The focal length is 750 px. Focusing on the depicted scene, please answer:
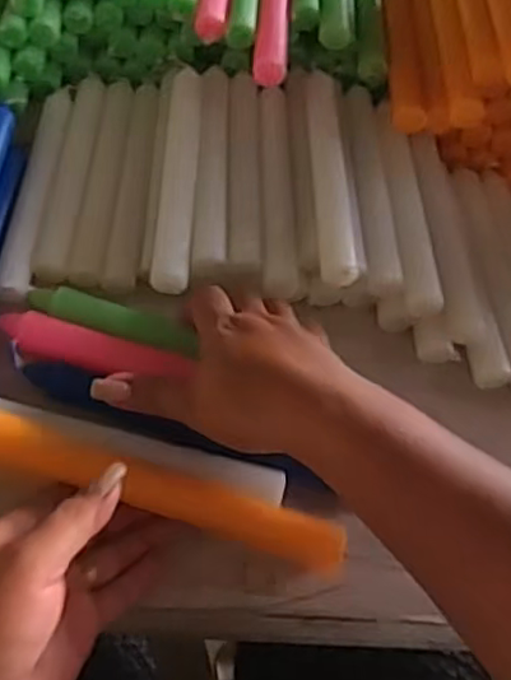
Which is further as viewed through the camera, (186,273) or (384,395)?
(186,273)

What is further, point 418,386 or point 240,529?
point 418,386

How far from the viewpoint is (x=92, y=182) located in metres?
0.510

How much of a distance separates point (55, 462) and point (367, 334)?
212 millimetres

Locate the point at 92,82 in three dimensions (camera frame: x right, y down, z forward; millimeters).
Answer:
(-129, -204, 571)

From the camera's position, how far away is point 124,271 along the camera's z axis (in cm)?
47.5

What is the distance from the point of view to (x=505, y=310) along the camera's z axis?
49.6 centimetres

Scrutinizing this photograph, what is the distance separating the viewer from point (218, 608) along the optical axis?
1.267ft

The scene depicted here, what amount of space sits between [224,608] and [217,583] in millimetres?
12

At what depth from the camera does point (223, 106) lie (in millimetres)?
546

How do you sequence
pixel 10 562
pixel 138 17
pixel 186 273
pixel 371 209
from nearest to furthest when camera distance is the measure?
pixel 10 562
pixel 186 273
pixel 371 209
pixel 138 17

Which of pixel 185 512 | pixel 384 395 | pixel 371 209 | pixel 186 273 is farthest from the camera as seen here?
pixel 371 209

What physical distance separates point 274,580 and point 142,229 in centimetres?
23.4

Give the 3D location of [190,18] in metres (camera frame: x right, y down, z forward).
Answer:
(-0.049, -0.247, 0.557)

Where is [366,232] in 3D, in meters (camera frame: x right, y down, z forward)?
(0.072, -0.071, 0.494)

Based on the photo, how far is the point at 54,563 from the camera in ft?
1.019

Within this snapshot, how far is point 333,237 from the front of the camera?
460 millimetres

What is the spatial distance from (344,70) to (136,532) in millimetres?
394

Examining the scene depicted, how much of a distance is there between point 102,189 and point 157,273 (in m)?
0.094

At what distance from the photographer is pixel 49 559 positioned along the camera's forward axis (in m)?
0.309

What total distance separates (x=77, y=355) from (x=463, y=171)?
33.2 cm

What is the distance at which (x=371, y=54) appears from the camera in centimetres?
58.0

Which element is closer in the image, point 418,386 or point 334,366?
point 334,366
